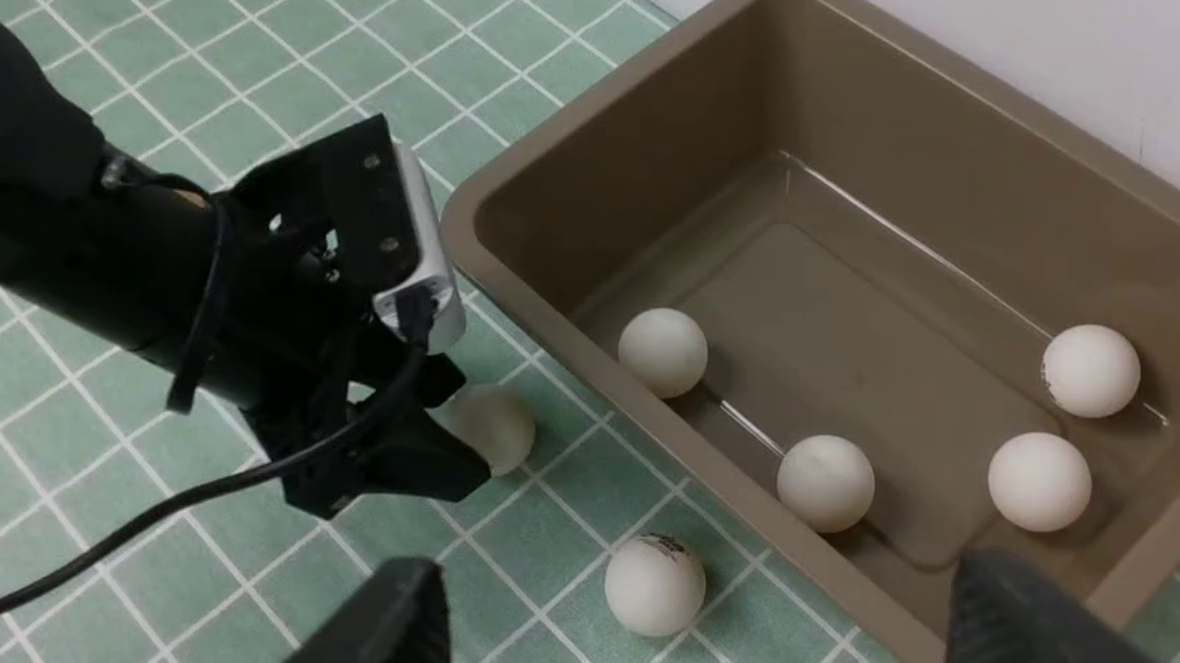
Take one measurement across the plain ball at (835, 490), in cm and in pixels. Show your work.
True span ≈ 3.9 cm
Opposite edges: (792, 447), (861, 516)
Apparent span = √((861 − 792)² + (516 − 447)²) = 98 px
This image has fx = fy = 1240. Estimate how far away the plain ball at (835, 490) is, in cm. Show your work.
Distance = focal length × true span / apparent span = 1240 × 3.9 / 98 = 49.3 cm
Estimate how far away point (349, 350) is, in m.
0.439
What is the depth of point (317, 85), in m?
0.680
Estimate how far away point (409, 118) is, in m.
0.666
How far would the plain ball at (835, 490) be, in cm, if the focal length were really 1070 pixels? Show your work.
Distance = focal length × true span / apparent span = 1070 × 3.9 / 98 = 42.6 cm
